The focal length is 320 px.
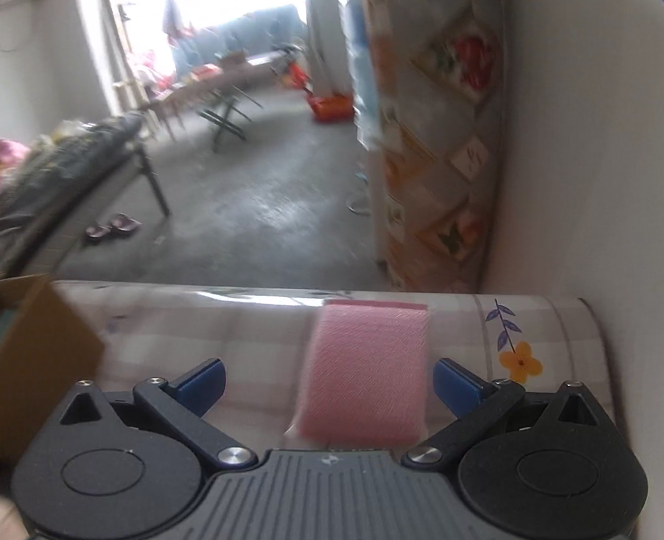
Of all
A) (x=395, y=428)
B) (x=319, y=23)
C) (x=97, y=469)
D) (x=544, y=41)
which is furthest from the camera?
(x=319, y=23)

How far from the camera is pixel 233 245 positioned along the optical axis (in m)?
1.104

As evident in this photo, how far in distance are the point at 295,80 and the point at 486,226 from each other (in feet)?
9.646

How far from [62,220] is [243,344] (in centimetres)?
98.0

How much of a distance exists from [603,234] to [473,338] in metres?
0.156

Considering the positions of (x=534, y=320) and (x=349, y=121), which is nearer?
(x=534, y=320)

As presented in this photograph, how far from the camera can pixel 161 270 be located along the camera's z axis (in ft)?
3.539

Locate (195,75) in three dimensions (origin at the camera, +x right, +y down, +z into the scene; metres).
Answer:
(-1.002, -1.446, 1.964)

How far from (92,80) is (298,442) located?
10.793ft

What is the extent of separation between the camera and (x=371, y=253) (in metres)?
0.967

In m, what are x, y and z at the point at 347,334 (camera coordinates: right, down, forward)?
(0.011, 0.043, 0.217)

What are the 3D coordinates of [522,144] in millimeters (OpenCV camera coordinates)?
(261, -175, 372)

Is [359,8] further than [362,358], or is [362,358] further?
[359,8]

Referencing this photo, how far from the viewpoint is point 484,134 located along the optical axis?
0.391m

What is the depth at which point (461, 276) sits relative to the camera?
1.887ft

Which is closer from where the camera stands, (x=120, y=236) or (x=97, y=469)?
(x=97, y=469)

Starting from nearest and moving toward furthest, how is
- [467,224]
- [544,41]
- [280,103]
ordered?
[544,41] → [467,224] → [280,103]

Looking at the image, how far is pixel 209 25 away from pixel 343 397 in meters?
3.964

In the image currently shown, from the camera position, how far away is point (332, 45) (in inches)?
71.10

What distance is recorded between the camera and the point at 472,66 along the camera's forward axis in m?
0.323

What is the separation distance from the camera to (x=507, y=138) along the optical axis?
416mm

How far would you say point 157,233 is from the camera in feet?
4.161

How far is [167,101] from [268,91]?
1119 mm
